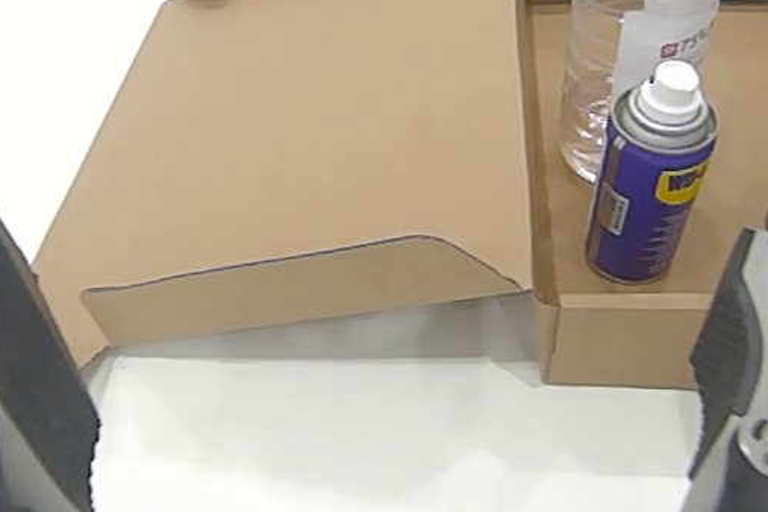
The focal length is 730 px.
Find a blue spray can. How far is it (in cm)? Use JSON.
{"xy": [661, 132], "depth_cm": 28.8}
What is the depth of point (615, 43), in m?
0.325
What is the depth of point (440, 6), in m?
0.435
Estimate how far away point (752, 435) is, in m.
0.082
